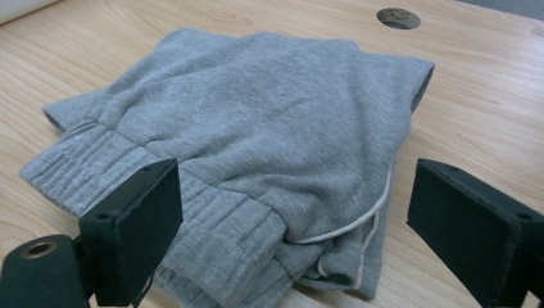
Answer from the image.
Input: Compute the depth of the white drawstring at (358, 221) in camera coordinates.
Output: Around 13.1 centimetres.
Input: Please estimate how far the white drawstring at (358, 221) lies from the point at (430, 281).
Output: Around 6.3 centimetres.
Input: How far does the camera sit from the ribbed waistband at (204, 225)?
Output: Around 11.6 centimetres.
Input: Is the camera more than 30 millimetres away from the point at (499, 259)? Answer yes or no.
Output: Yes.
